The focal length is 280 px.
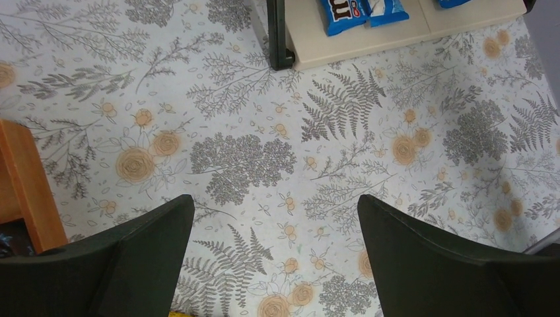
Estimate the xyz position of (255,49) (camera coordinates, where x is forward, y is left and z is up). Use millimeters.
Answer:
(375, 35, 148)

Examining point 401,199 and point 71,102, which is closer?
point 71,102

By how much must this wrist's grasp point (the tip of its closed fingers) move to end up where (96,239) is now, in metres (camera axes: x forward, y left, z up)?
(-0.064, 0.054, -0.005)

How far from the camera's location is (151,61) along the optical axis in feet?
1.10

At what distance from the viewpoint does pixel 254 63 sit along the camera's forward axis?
1.222 ft

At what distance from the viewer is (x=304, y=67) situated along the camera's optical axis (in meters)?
0.38

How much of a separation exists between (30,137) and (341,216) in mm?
365

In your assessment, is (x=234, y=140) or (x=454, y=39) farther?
(x=454, y=39)

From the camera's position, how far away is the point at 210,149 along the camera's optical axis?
1.128 ft

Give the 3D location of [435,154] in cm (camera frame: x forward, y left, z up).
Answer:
(44.2, -24.1, 1.0)

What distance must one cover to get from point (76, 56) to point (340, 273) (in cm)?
40.9

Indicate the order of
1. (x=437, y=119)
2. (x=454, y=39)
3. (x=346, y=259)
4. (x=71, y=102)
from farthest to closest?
(x=454, y=39), (x=437, y=119), (x=346, y=259), (x=71, y=102)

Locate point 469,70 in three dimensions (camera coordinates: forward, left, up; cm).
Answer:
(48.5, -32.4, 15.6)

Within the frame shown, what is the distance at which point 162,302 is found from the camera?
0.11m

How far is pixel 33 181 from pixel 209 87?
20.1 cm

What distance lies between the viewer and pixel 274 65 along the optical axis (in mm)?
370

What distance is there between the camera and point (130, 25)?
33.3 cm

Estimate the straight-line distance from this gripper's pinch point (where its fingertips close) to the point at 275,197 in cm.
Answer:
21.3

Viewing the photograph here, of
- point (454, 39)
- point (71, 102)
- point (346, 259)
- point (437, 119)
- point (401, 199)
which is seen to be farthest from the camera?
point (454, 39)

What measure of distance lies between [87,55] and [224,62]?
0.15 m

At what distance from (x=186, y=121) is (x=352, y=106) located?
0.23m

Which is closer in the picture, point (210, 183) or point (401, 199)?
point (210, 183)

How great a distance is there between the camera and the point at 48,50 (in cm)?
30.5

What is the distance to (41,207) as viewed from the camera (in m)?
0.26

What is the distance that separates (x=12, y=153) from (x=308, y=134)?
12.04 inches

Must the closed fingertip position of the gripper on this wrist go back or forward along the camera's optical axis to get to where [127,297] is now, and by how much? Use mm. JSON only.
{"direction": "back", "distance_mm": 66}

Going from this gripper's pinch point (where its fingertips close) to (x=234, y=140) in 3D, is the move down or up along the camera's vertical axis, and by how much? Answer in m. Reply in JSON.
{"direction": "up", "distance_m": 0.044}
